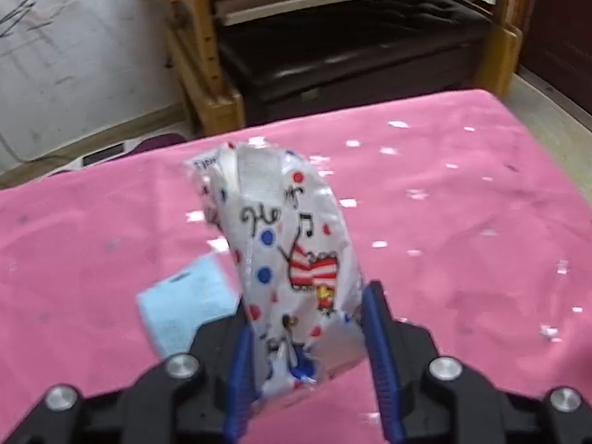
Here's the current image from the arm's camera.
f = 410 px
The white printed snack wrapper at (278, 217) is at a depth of 108 millimeters.
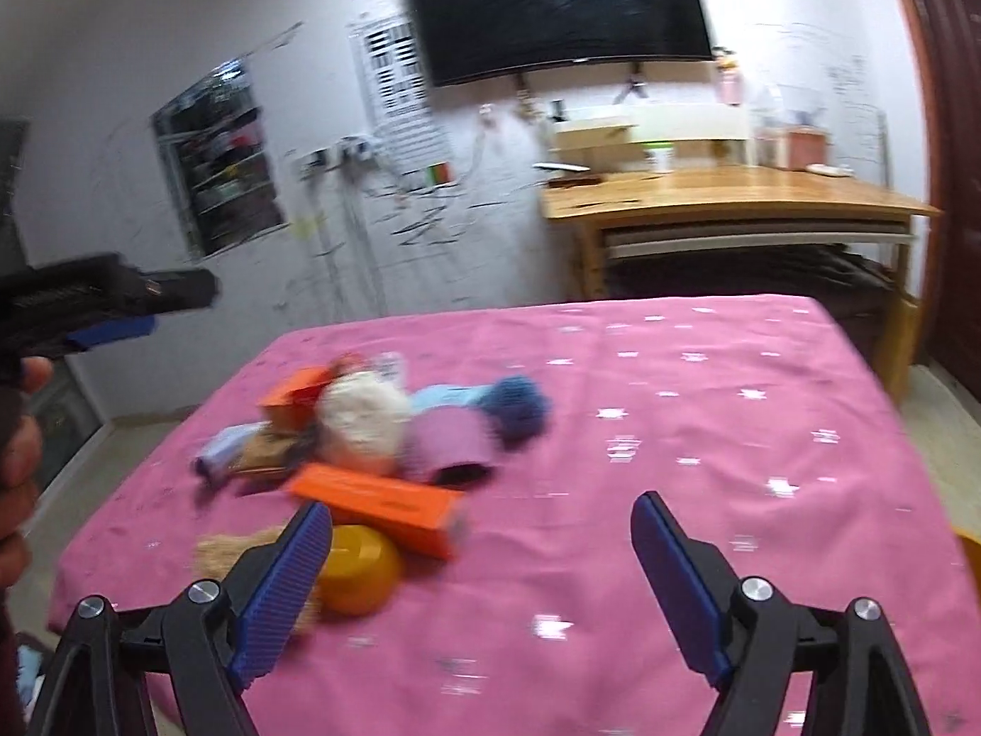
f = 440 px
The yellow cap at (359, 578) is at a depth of 162 millimeters.
